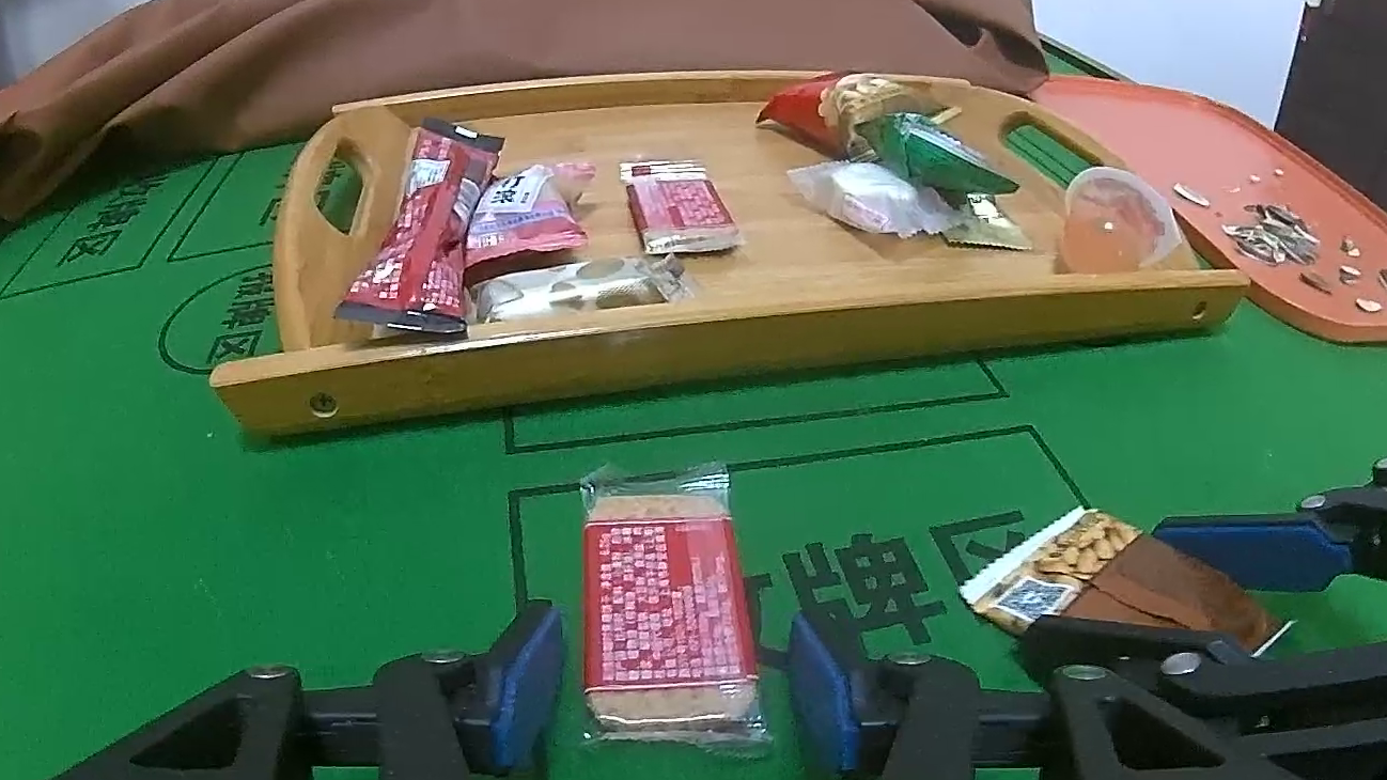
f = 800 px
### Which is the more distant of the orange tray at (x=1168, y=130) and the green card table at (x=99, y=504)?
The orange tray.

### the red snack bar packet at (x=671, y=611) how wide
3.5 centimetres.

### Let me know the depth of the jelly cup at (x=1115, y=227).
26.9 centimetres.

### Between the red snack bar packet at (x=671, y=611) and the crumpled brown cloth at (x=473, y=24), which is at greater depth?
The crumpled brown cloth.

